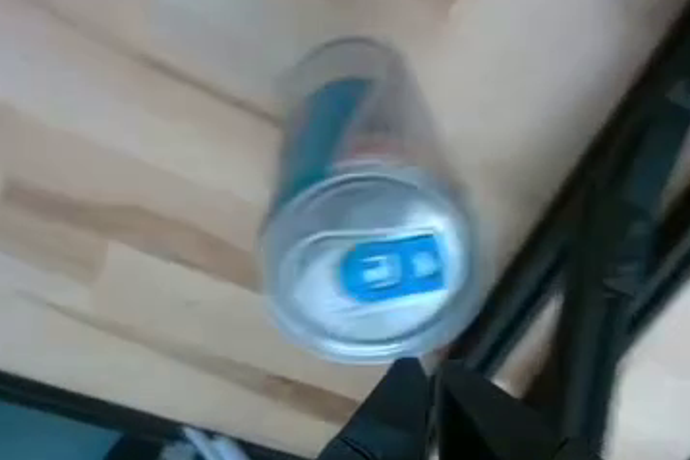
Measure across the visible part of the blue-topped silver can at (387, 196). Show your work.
Real span ~ 4.2 cm
Endpoints: (270, 216), (455, 185)
Span in pixels = sqrt((455 - 270)**2 + (216 - 185)**2) = 188 px
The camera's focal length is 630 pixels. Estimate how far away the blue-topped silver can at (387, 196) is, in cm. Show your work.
Depth = focal length * real span / span in pixels = 630 * 4.2 / 188 = 14.1 cm
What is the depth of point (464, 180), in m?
0.284
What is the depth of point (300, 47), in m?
0.246
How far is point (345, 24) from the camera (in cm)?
24.3
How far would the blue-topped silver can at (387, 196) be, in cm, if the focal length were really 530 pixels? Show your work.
Depth = focal length * real span / span in pixels = 530 * 4.2 / 188 = 11.8 cm
